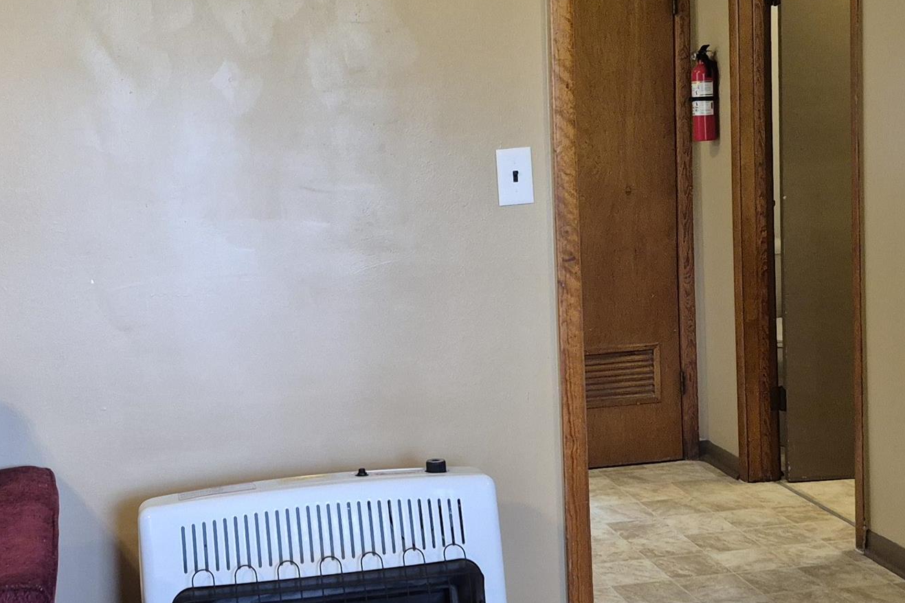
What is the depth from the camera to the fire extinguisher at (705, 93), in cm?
492.0
